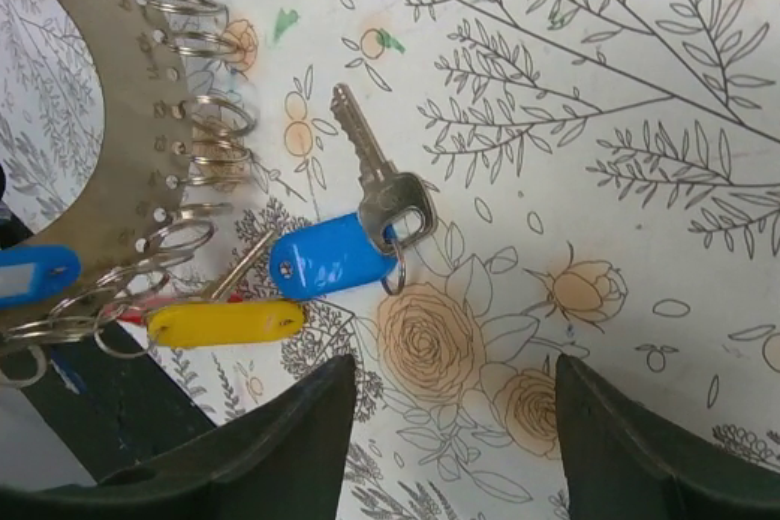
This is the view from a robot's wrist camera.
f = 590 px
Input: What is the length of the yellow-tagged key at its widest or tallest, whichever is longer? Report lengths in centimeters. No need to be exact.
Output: Best guess, 5 cm.
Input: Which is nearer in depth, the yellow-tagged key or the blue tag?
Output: Going with the blue tag.
